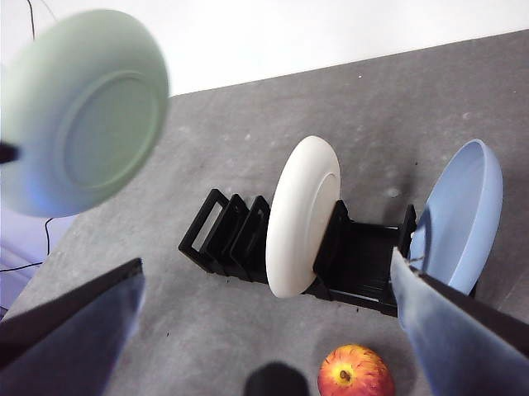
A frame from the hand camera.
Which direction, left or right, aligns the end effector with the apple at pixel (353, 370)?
Right
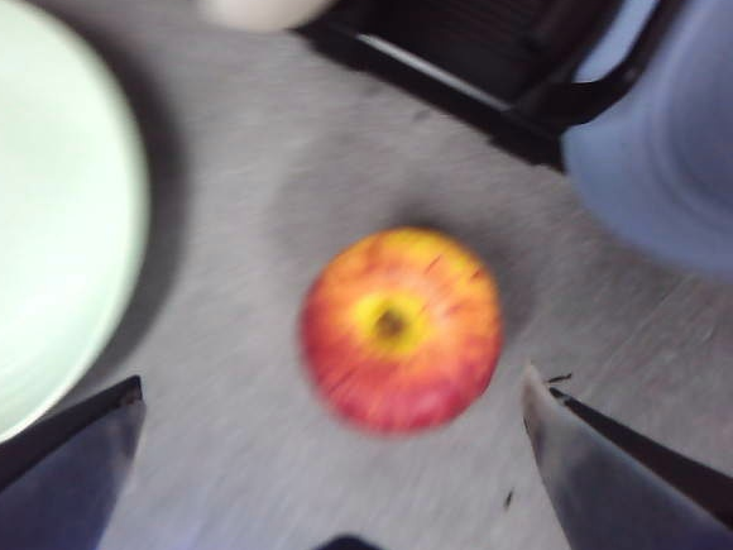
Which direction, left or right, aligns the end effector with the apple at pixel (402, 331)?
Right
